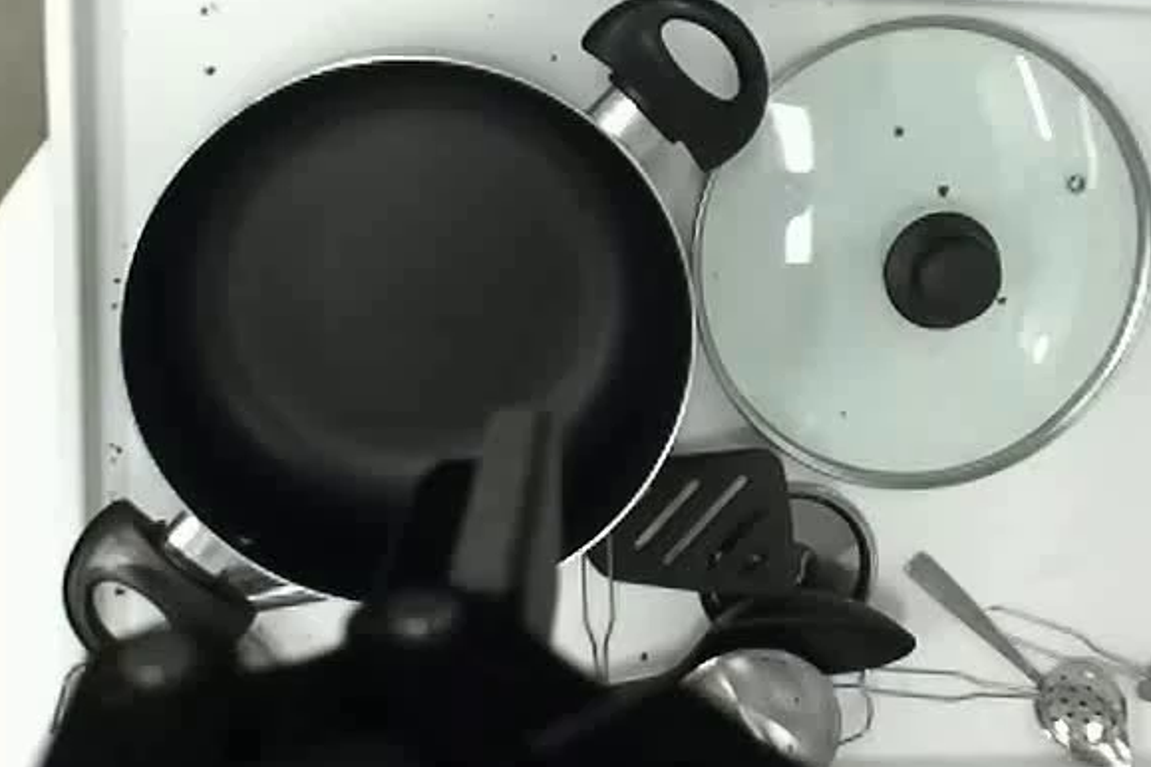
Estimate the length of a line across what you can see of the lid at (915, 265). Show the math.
Physical size ≈ 24.4 cm
Edge pixels: (788, 447), (1060, 60)
Size in the image = √((1060 − 788)² + (447 − 60)²) = 473 px
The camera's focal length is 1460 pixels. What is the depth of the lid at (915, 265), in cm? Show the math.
Depth = focal length × physical size / size in the image = 1460 × 24.4 / 473 = 75.3 cm
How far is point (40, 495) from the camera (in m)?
0.763
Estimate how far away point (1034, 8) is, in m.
0.743
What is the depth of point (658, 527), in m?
0.761
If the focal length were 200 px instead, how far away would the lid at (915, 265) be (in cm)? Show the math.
Depth = focal length × physical size / size in the image = 200 × 24.4 / 473 = 10.3 cm
